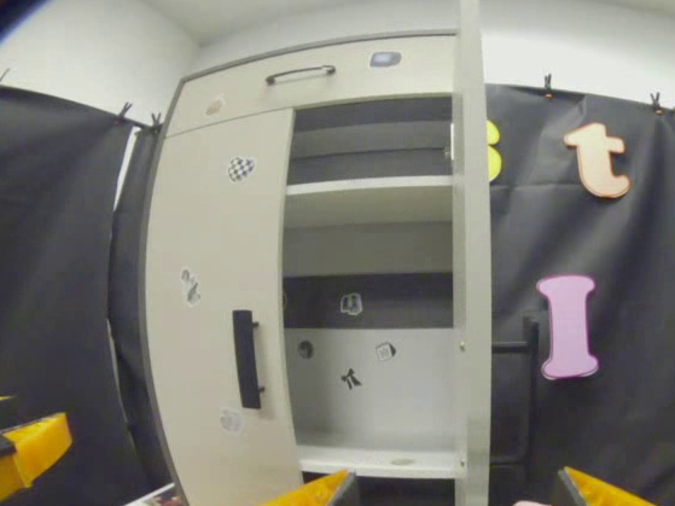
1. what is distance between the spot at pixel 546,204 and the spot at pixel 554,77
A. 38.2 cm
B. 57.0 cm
B
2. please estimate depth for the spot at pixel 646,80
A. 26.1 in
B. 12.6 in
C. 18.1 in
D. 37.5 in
D
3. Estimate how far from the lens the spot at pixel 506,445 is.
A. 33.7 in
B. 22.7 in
A
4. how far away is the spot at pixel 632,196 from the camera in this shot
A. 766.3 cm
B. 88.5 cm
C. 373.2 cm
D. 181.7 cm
B
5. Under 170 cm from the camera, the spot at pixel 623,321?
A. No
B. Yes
B
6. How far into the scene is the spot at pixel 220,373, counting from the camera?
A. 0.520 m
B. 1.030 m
A
